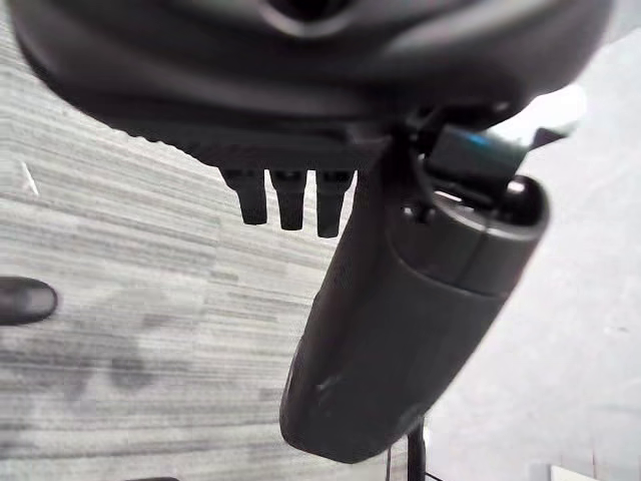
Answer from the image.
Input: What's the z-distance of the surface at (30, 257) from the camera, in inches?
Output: 18.0 in.
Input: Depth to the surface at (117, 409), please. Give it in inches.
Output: 19.8 in.
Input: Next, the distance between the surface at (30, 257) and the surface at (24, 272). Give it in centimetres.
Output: 2.4 cm.
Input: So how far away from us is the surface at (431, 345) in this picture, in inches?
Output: 2.4 in.
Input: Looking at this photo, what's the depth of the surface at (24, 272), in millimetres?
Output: 451 mm.
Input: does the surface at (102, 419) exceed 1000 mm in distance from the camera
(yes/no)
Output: No.
